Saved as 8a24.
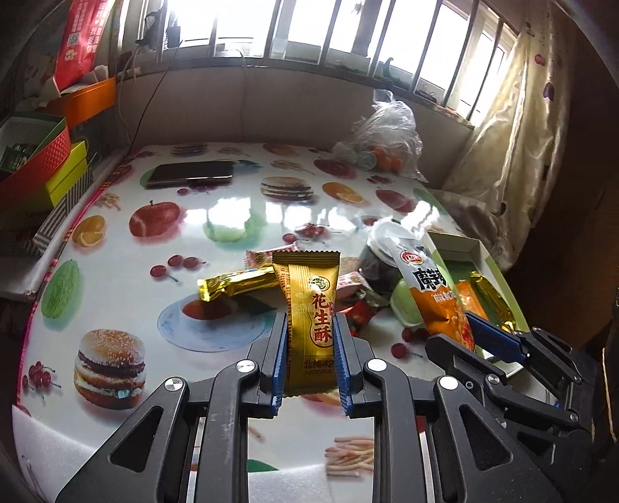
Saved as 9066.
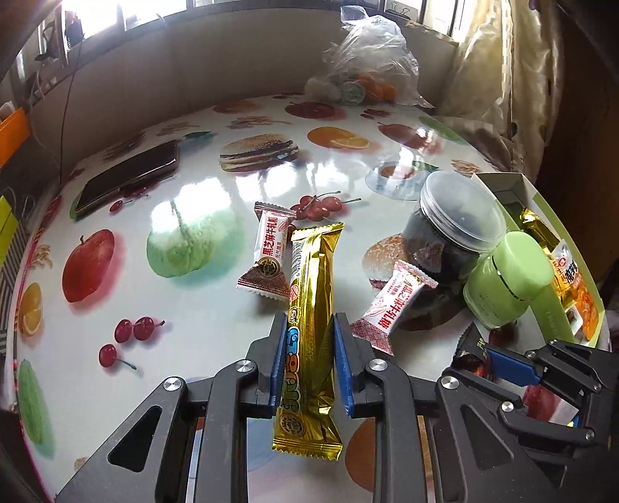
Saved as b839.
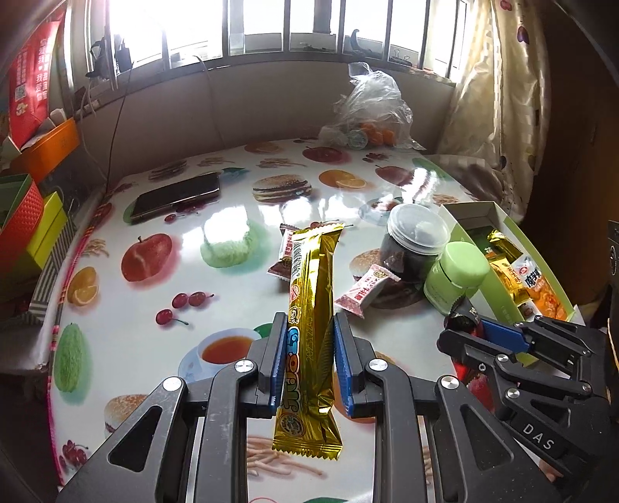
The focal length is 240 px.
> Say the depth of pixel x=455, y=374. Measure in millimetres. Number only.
177
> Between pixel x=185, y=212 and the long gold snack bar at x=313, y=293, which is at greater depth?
pixel x=185, y=212
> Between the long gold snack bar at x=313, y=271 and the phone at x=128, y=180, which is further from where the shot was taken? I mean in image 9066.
phone
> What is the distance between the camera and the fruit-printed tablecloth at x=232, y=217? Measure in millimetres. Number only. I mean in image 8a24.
326
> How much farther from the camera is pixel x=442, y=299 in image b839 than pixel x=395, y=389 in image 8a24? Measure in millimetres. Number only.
144
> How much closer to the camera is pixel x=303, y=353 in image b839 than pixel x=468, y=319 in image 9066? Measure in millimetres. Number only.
48
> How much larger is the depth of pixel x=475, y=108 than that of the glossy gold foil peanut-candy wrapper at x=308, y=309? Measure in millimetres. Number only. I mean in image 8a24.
444
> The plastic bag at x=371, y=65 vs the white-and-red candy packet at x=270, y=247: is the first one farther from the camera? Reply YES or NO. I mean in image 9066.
YES
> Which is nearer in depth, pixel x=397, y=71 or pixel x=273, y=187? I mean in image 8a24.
pixel x=273, y=187
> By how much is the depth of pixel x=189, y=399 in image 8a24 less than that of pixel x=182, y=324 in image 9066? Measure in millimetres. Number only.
77
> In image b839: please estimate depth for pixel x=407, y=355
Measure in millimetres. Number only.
193
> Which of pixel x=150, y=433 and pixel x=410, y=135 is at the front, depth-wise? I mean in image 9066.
pixel x=150, y=433
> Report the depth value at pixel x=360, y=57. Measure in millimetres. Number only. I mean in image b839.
442
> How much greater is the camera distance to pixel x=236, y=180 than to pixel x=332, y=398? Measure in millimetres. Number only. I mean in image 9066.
127
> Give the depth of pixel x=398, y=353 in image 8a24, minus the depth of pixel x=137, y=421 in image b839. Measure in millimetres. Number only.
185
